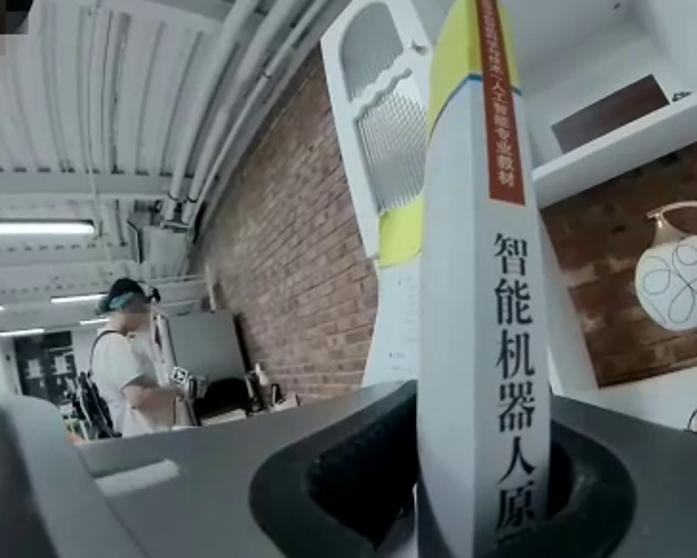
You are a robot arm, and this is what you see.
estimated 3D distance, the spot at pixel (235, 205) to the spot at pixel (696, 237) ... 263.2 centimetres
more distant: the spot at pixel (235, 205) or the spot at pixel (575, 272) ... the spot at pixel (235, 205)
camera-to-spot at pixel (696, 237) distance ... 19.3 centimetres
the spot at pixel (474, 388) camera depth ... 6.5 centimetres
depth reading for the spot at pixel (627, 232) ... 42.4 centimetres
